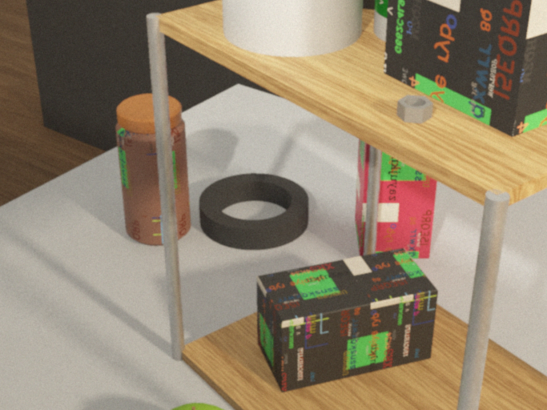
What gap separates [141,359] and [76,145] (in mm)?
1700

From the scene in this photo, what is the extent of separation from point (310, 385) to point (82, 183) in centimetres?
40.9

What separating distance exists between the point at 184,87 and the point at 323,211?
46.46 inches

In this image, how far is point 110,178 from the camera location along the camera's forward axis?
103.9 cm

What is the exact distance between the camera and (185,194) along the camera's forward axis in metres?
0.910

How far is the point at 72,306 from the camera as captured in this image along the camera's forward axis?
0.841 m

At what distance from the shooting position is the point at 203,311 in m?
0.835

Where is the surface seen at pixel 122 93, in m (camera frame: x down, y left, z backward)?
(-0.263, 0.354, -2.240)

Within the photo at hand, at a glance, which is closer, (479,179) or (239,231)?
(479,179)

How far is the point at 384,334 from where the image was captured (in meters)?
0.734

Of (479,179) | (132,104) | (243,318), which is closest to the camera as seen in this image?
(479,179)

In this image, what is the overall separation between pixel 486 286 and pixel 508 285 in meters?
0.433

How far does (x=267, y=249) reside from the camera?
0.918 metres

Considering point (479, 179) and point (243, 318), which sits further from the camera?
point (243, 318)

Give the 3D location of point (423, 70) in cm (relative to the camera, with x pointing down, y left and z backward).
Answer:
(-7.3, -8.2, -51.9)

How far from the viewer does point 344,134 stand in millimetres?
1129

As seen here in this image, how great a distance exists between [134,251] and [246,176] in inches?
5.90

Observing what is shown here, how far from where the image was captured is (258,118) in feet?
3.826

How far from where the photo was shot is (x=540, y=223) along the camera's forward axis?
3.139 ft

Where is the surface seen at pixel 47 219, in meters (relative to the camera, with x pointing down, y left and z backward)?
(0.015, 0.229, -0.965)

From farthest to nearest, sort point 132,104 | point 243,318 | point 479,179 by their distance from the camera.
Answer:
point 132,104 → point 243,318 → point 479,179

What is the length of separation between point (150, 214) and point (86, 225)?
9.3cm
